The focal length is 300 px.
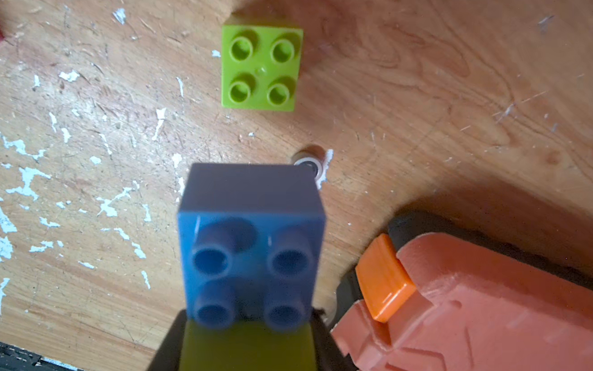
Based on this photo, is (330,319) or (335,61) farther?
(330,319)

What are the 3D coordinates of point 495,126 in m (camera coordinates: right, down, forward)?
(0.110, -0.032, 0.189)

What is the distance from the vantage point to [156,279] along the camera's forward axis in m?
0.229

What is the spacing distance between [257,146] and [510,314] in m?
0.156

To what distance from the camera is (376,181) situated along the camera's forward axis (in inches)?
7.90

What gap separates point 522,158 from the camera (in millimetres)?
203

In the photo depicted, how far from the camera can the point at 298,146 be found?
7.18 inches

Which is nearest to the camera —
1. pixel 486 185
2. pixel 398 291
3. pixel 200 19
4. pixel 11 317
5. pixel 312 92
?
pixel 200 19

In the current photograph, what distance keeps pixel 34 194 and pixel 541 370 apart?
1.085 feet

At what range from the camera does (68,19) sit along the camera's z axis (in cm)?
13.1

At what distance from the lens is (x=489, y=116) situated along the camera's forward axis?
0.186 m

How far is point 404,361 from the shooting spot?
0.200m

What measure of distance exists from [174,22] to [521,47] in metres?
0.175

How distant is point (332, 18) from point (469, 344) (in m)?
0.182

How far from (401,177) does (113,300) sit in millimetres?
236

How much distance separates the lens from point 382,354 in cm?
19.5

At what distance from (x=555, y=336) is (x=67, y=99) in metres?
0.296

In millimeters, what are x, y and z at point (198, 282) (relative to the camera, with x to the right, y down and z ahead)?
(-25, 22, 74)

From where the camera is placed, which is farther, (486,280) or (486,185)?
(486,185)

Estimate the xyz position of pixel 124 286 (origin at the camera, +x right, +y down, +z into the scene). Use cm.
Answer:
(-13.8, 7.4, 23.0)

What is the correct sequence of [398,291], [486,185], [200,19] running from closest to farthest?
1. [200,19]
2. [398,291]
3. [486,185]

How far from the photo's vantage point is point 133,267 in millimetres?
220

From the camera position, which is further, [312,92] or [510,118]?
[510,118]
